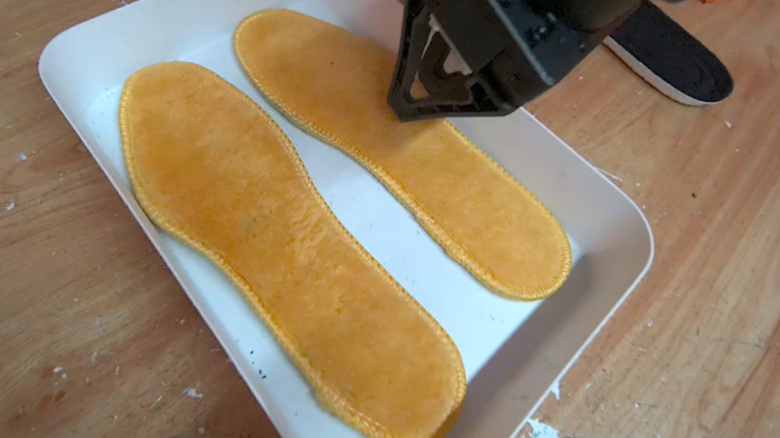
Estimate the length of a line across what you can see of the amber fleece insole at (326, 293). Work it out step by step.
Real size ≈ 23.6 cm
Edges: (128, 78), (449, 426)
Apparent size = sqrt((449 - 128)^2 + (426 - 78)^2) = 473 px
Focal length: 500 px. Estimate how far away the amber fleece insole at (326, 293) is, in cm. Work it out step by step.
Depth = focal length * real size / apparent size = 500 * 23.6 / 473 = 24.9 cm
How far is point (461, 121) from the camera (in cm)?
29.3
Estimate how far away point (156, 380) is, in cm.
21.1
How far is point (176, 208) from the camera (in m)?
0.24
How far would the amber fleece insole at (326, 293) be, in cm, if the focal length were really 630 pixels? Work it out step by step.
Depth = focal length * real size / apparent size = 630 * 23.6 / 473 = 31.4 cm
